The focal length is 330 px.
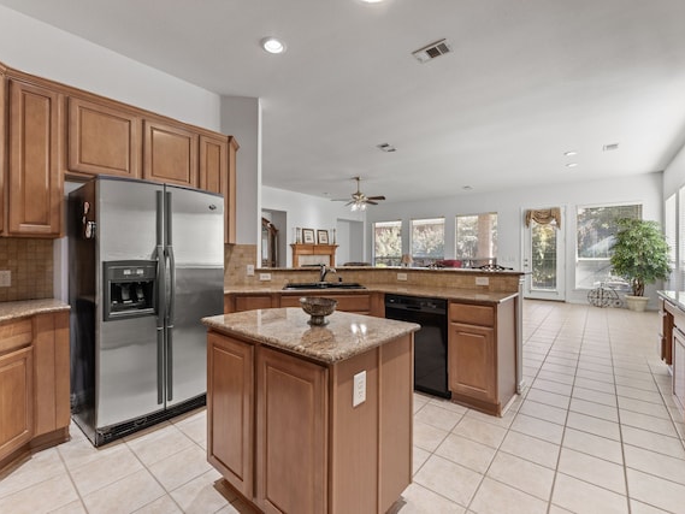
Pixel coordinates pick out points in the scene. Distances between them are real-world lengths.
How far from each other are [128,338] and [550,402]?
10.9ft

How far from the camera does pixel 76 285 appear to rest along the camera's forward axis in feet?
7.71

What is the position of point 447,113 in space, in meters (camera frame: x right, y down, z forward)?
(1.23, -1.68, 3.92)

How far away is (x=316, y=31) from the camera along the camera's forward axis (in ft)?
8.10

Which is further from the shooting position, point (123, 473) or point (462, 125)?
point (462, 125)

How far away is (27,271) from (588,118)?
5767 millimetres

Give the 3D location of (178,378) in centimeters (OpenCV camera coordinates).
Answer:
(-122, 90, 247)

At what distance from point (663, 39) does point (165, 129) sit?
3.99m

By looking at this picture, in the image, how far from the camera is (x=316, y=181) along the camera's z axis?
7.56 m

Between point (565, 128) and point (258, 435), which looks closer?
point (258, 435)

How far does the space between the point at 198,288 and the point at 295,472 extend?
5.53ft

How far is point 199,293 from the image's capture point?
257 centimetres

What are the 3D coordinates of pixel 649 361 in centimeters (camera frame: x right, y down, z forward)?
(342, 117, 375)

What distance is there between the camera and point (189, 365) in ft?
8.29

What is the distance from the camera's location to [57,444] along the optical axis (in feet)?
6.99

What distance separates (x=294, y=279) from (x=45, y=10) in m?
2.87

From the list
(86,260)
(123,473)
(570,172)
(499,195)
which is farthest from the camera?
(499,195)

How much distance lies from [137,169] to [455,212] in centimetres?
839

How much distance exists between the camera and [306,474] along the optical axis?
1256 millimetres

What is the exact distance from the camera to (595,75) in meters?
3.08

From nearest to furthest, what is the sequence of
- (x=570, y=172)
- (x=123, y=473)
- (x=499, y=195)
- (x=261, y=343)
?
(x=261, y=343)
(x=123, y=473)
(x=570, y=172)
(x=499, y=195)

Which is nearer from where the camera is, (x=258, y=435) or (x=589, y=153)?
(x=258, y=435)

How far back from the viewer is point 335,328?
1587 millimetres
